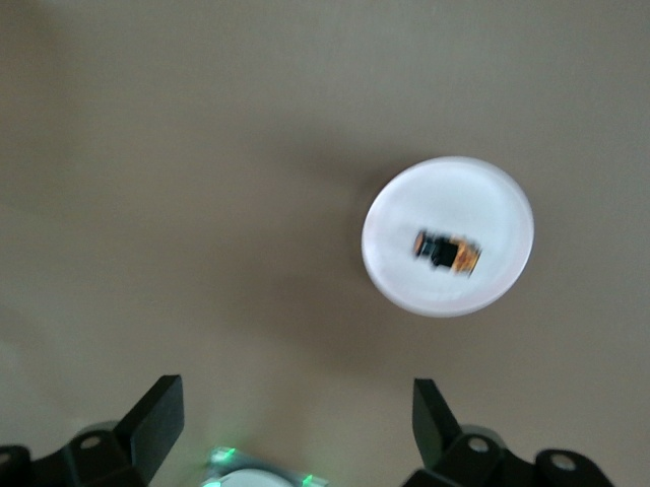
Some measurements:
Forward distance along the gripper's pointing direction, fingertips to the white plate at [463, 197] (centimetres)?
27.6 centimetres
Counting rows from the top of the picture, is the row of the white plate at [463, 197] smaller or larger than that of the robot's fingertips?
smaller
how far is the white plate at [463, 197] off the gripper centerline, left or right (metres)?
right by 0.162 metres
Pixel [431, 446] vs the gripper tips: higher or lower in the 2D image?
lower
